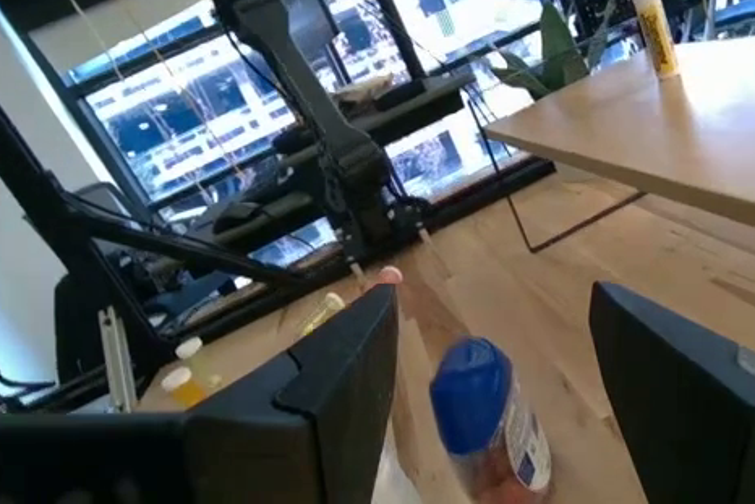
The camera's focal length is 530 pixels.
open gripper how much for the blue cap at column 469, row 391? (in m)
Answer:
0.039 metres
What's the straight distance from the blue cap at column 469, row 391 over to the bottle at column 486, row 423? (in m)
Answer:
Best guess: 0.017 metres.
